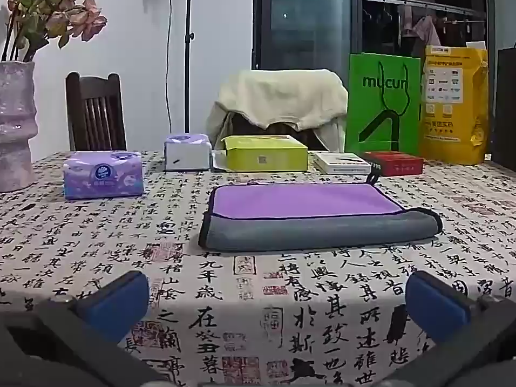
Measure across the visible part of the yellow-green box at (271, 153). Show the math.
Actual span ≈ 17.9 cm
Endpoints: (225, 154), (308, 153)
Span in the image = √((308 - 225)² + (154 - 153)²) = 83 px
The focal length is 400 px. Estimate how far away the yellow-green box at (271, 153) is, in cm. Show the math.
Depth = focal length · actual span / span in the image = 400 · 17.9 / 83 = 86.3 cm
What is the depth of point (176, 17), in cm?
206.1
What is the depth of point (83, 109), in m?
1.178
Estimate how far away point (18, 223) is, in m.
0.496
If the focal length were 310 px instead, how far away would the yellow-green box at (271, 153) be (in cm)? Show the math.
Depth = focal length · actual span / span in the image = 310 · 17.9 / 83 = 66.9 cm
